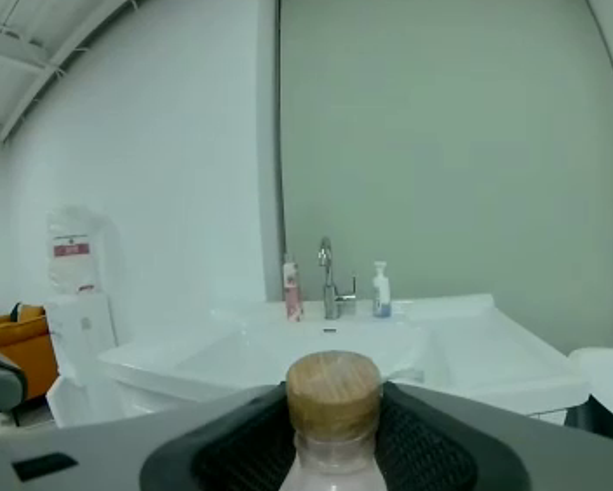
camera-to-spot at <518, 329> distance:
50 cm
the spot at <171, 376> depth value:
46 cm
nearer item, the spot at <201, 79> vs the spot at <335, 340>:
the spot at <335, 340>
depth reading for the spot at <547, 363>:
34 cm
